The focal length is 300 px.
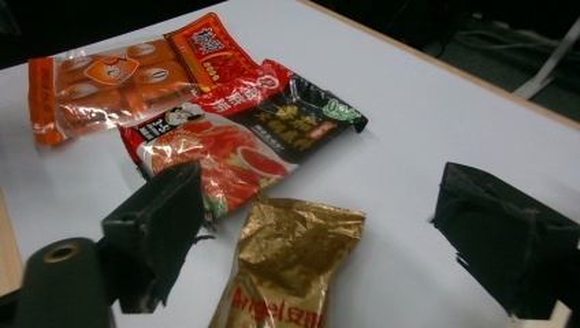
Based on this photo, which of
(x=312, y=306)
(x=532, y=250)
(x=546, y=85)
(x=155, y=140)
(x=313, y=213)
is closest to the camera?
(x=532, y=250)

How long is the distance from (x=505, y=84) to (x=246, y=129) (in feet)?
5.321

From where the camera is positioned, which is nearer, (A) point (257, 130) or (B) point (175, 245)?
(B) point (175, 245)

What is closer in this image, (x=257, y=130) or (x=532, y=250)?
(x=532, y=250)

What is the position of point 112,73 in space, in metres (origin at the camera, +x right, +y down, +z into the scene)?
(-0.214, -0.112, 0.359)

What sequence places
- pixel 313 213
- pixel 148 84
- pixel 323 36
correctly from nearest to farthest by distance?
1. pixel 313 213
2. pixel 148 84
3. pixel 323 36

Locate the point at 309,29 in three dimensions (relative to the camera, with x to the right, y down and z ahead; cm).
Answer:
(3.4, -21.9, 47.8)

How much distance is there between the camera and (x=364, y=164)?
29.7cm

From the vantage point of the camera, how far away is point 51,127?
30.3 cm

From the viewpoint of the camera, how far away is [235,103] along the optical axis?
32.3 centimetres

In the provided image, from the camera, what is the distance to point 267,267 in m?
0.203

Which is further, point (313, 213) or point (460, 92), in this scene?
point (460, 92)

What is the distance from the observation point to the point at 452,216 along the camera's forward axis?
83 mm

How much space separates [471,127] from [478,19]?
2.023 metres

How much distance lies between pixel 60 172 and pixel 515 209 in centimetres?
35.3

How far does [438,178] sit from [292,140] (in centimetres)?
14.6

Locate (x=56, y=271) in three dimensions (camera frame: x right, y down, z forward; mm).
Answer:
(-43, 20, 54)

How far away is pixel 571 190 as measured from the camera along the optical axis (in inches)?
10.88

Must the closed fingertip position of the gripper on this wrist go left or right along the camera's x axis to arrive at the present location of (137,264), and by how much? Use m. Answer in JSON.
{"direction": "left", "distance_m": 0.042}

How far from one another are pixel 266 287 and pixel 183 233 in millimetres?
128

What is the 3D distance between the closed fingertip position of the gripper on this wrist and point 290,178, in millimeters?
174

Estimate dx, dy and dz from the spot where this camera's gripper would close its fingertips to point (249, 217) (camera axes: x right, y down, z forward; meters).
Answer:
(-0.039, 0.033, 0.116)

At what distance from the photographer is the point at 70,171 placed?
0.290m

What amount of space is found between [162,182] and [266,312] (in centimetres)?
13.4

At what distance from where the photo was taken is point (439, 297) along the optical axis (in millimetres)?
216

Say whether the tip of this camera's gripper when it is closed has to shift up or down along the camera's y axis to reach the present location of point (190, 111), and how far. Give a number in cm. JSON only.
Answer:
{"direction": "up", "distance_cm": 6.2}

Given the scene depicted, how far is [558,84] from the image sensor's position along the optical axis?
4.682ft
